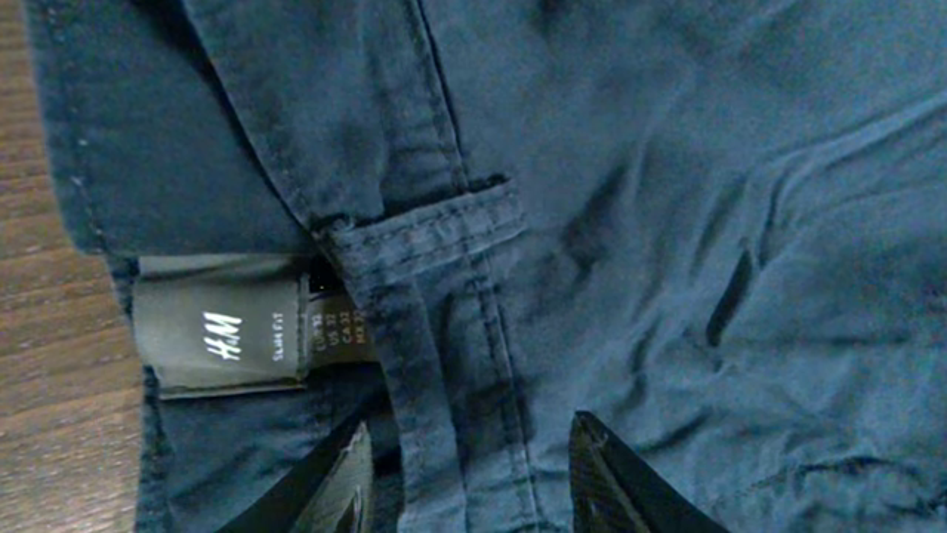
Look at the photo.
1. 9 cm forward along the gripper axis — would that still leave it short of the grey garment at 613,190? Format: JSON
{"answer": false}
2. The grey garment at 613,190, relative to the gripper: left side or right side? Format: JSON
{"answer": "right"}
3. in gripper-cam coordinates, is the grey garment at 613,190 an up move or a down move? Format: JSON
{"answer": "up"}
